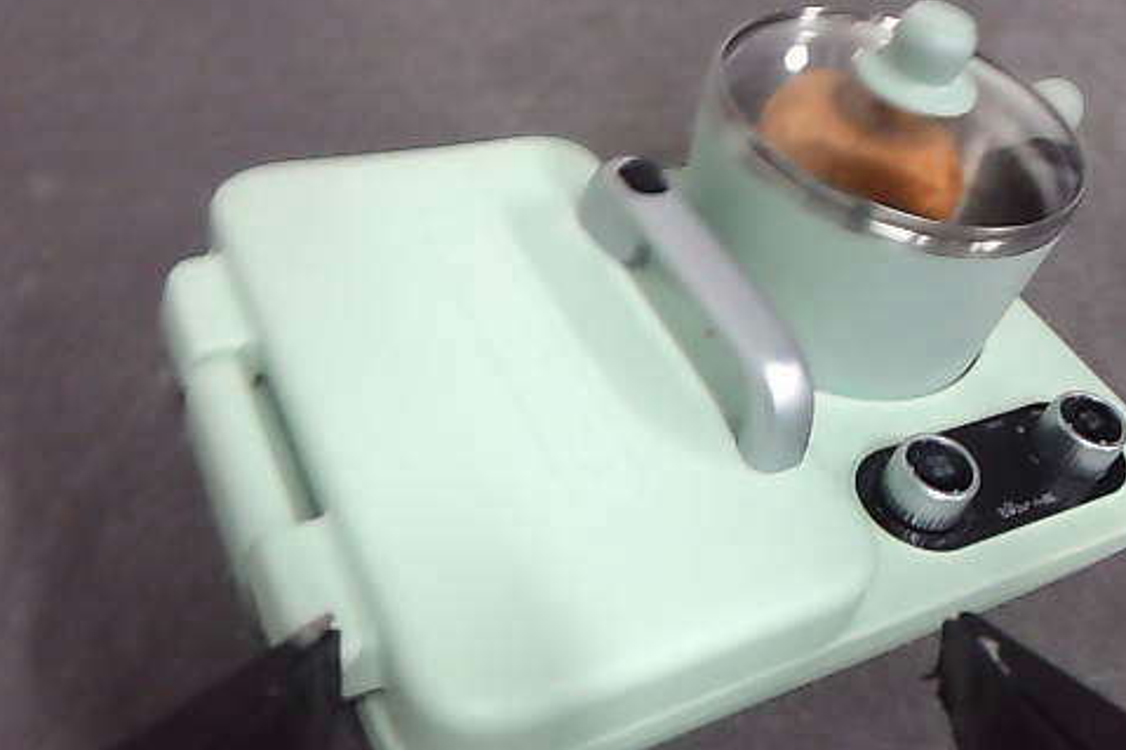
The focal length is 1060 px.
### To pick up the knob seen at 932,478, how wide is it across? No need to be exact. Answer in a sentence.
I'd say 0.03 m.

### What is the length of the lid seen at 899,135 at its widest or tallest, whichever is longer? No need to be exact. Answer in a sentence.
I'd put the lid seen at 899,135 at 0.15 m.

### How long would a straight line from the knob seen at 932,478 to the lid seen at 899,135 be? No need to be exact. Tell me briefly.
roughly 0.14 m

